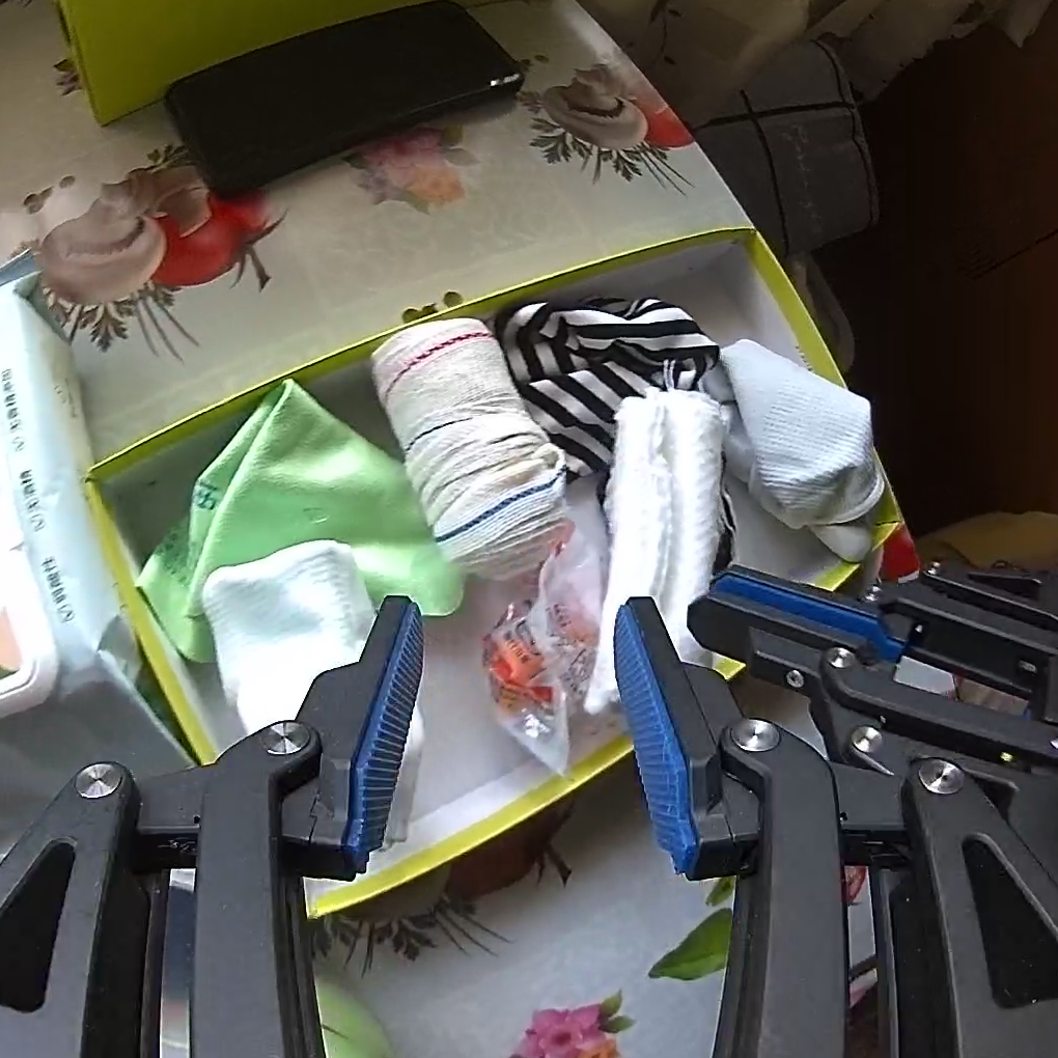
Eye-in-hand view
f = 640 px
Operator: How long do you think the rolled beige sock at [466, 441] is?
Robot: 3.2 inches
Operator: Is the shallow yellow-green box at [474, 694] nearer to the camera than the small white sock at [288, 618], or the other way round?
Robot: The small white sock
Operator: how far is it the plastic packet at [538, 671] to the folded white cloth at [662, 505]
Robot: 2.5 inches
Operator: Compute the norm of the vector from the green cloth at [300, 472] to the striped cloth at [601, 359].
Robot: 4.4 inches
